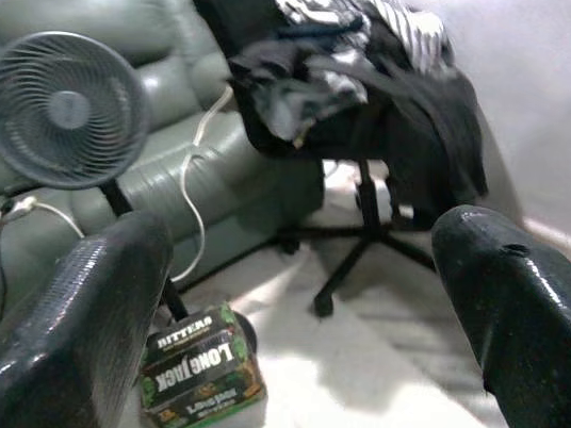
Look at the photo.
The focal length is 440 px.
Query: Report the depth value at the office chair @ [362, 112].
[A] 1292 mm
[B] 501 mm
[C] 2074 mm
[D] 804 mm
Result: D
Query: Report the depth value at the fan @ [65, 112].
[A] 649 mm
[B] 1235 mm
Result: A
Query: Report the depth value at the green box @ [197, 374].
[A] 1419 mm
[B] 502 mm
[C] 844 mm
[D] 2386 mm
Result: C
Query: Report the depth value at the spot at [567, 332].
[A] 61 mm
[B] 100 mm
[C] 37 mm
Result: A
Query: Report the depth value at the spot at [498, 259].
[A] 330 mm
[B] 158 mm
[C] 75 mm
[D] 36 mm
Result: C
